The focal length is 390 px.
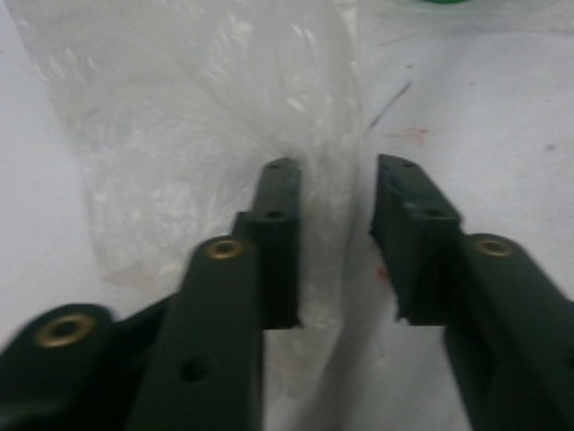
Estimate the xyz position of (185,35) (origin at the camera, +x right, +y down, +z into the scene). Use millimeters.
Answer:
(-34, -61, 135)

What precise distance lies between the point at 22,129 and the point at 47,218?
37mm

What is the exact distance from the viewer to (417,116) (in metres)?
0.116

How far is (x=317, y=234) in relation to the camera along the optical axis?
9.8 centimetres

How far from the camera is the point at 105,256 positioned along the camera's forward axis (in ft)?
0.380

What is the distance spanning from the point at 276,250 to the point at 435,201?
1.27 inches

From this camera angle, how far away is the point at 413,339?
9.4cm

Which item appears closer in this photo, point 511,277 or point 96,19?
point 511,277

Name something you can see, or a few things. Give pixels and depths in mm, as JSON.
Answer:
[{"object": "bag", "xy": [187, 116], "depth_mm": 120}]

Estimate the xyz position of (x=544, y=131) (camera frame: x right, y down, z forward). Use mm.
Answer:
(74, -24, 107)

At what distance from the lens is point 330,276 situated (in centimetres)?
9.7

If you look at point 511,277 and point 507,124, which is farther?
point 507,124

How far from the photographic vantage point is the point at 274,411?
0.308ft

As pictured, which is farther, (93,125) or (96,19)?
(96,19)

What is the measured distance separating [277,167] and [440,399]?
67mm

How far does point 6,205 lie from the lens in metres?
0.128

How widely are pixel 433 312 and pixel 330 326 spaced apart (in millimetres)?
32

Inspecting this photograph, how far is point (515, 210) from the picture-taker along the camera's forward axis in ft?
0.330
